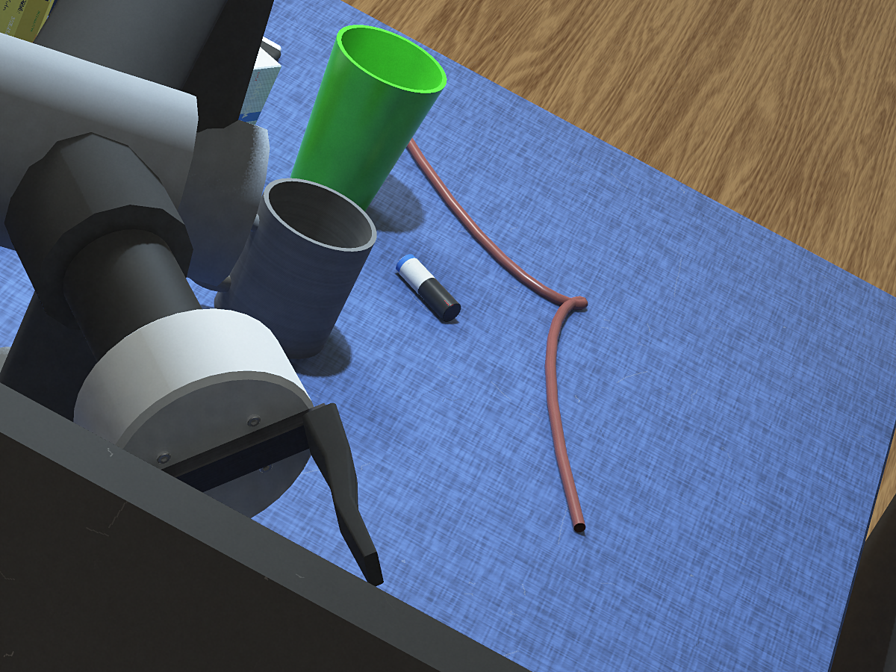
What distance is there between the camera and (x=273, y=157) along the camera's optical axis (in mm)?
1819

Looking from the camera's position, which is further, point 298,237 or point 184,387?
point 298,237

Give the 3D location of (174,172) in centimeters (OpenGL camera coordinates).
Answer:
(-10.5, 6.3, -109.6)

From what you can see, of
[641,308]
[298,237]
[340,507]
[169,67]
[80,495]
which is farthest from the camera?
[641,308]

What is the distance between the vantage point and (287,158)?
1825mm

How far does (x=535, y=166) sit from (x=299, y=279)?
0.406 m

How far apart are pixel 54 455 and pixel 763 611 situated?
3.084 feet

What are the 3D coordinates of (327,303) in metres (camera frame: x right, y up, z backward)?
(-0.068, 0.018, -1.614)

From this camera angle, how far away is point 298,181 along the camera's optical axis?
5.369 ft

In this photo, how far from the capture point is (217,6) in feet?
3.954

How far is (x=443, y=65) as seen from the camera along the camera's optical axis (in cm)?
203.9

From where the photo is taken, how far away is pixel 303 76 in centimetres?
193.0

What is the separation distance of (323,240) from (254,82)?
0.146 metres

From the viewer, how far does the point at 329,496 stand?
1.532 m

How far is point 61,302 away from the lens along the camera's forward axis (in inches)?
42.35

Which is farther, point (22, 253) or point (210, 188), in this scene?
point (210, 188)

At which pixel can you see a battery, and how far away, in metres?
[428,287], 1.740 metres

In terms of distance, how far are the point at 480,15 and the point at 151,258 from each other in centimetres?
271.0
